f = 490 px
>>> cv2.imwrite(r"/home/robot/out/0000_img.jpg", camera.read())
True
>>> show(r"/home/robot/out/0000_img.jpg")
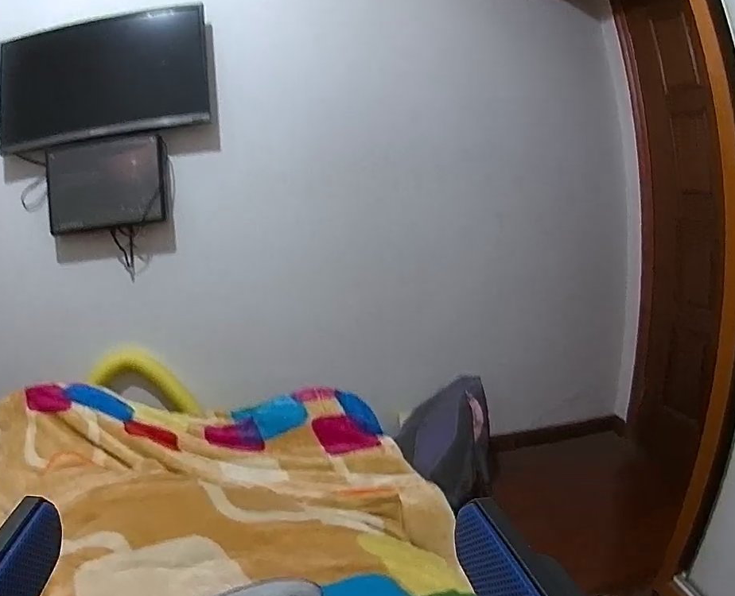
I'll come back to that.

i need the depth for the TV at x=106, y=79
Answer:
roughly 133 centimetres
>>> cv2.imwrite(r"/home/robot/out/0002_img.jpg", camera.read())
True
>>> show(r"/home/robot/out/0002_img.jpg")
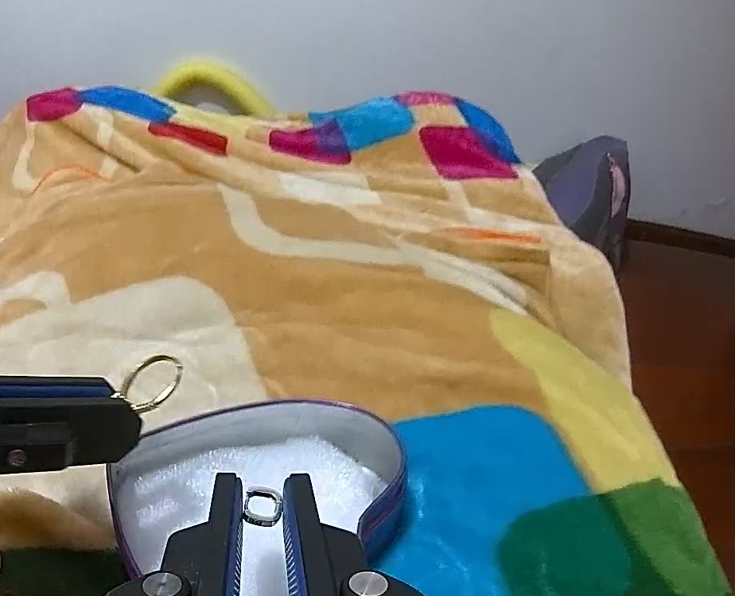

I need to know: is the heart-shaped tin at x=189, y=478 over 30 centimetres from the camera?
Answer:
nope
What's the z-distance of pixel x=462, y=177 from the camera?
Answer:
roughly 59 centimetres
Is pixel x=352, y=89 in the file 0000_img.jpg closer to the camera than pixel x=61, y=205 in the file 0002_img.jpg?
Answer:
nope
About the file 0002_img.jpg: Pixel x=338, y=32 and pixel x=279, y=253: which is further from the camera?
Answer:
pixel x=338, y=32
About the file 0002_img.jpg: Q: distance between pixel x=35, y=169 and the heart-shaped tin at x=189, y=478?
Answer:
roughly 56 centimetres
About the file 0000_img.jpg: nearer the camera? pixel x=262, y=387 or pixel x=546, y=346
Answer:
pixel x=262, y=387
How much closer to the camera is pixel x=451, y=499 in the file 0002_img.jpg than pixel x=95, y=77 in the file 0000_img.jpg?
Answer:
115 centimetres
